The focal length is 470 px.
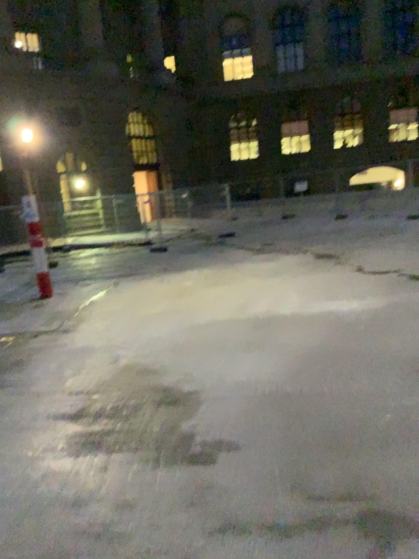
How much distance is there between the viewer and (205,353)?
4809 mm

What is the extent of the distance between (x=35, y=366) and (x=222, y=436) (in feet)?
8.40

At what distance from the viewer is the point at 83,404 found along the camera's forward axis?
3906 mm

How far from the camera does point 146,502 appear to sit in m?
2.56

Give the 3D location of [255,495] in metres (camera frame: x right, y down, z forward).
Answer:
(0.25, 1.20, 2.51)

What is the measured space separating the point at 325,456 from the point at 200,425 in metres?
0.93

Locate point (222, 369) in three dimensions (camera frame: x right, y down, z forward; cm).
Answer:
(13, 90, 436)

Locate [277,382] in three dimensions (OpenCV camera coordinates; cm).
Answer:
(58, 92, 396)

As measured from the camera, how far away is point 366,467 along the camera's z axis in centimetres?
266

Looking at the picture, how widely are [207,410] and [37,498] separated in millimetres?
1344

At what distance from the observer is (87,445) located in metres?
3.23

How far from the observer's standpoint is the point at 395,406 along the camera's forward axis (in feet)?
11.0

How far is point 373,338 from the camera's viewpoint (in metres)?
4.77

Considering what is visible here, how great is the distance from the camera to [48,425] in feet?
11.8

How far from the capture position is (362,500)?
94.1 inches

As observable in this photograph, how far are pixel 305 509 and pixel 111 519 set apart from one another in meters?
1.01
